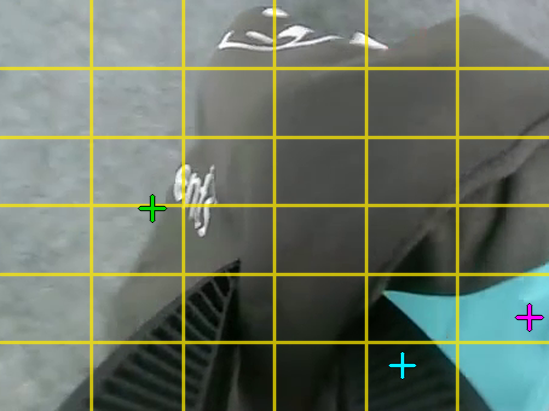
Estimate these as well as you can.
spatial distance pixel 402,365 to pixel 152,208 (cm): 24.3
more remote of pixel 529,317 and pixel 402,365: pixel 529,317
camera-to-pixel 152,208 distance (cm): 31.8
